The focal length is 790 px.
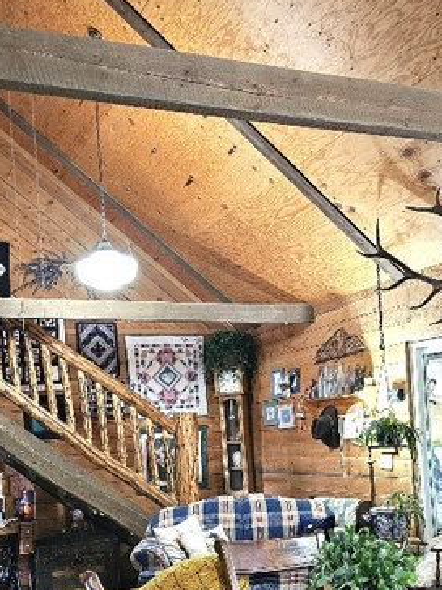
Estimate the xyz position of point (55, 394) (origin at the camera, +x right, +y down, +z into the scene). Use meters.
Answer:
(-1.50, 0.91, 7.12)

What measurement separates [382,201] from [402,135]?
2489 millimetres

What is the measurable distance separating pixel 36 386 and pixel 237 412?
309 cm

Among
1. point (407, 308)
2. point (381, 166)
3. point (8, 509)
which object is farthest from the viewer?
point (8, 509)

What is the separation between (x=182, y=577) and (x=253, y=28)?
3.44m

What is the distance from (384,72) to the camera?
4.89 meters

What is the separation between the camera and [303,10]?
4.83 m

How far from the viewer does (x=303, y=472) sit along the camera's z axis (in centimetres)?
816

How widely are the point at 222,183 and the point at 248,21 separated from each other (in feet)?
6.24

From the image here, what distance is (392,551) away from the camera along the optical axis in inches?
91.4

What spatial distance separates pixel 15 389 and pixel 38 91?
4023 millimetres

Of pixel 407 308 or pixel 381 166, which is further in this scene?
pixel 407 308

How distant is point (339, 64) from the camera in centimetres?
499

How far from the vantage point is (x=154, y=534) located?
15.3ft

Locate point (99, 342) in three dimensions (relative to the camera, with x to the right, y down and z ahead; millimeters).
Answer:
(-1346, 541, 8776)

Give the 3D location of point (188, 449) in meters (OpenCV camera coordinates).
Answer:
(-0.28, 1.32, 6.63)

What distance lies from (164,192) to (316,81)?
4.33 m

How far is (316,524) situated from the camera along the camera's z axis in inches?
182

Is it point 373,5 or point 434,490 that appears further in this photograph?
point 434,490

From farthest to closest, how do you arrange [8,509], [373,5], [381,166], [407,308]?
1. [8,509]
2. [407,308]
3. [381,166]
4. [373,5]

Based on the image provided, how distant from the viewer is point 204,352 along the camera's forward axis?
9265mm

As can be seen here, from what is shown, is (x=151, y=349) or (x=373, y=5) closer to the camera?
(x=373, y=5)

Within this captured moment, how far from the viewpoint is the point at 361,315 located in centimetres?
724
